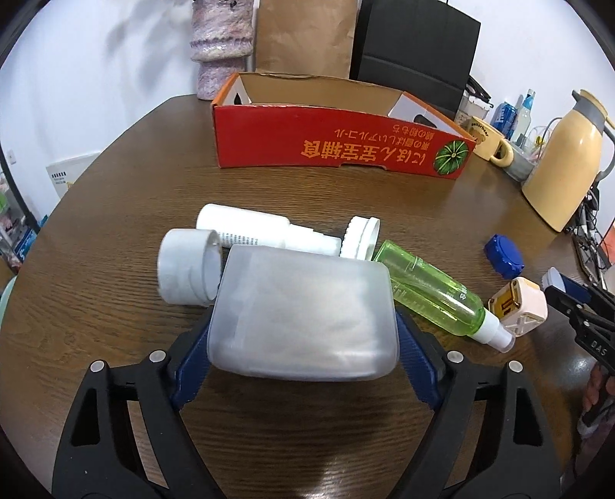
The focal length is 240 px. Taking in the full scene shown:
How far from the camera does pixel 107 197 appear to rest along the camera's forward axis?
184 millimetres

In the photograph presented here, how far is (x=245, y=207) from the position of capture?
19.1 cm

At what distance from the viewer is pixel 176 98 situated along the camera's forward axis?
1.363 feet

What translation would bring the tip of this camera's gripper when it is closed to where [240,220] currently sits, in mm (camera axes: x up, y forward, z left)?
(50, 15, 41)

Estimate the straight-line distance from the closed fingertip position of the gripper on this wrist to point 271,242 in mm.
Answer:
44

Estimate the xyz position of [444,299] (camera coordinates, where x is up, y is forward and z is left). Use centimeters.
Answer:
(-3.4, 12.1, -8.3)

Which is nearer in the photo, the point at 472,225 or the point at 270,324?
the point at 270,324

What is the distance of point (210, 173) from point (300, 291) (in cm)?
17.8

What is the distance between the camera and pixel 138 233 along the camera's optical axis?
160mm

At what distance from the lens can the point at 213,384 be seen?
0.335 ft

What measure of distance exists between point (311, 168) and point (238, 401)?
21.9cm

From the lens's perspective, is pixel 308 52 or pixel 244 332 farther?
pixel 308 52

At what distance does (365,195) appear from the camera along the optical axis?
0.729ft

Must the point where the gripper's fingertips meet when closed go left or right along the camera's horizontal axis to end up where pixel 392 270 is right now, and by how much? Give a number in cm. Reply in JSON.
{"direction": "right", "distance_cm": 5.1}

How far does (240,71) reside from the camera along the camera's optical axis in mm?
376

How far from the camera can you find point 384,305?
10.1 cm

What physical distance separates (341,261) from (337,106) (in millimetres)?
384

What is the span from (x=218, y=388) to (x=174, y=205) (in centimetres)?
15.5

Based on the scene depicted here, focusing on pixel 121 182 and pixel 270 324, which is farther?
pixel 121 182

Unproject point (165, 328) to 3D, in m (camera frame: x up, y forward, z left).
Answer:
(-0.051, 0.117, 0.084)

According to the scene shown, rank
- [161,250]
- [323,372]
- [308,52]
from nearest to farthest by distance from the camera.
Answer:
[323,372] → [161,250] → [308,52]

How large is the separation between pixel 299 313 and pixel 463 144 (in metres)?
0.294

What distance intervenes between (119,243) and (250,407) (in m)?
0.158

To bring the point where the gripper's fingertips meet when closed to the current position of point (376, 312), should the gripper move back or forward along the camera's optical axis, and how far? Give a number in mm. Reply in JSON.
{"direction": "back", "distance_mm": 32}

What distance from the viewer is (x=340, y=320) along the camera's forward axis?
9.4cm

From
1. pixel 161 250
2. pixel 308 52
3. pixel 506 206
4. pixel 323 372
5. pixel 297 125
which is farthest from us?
pixel 308 52

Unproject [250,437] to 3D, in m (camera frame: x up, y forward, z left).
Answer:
(-0.097, 0.087, 0.027)
